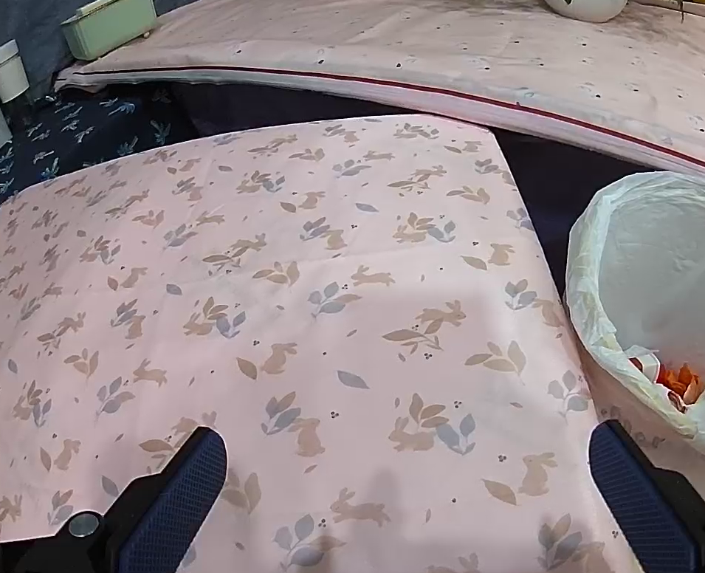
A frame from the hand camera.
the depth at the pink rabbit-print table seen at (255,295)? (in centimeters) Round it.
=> ~32 cm
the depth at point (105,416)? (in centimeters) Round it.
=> ~26 cm
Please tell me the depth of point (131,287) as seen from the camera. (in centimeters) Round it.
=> ~34 cm
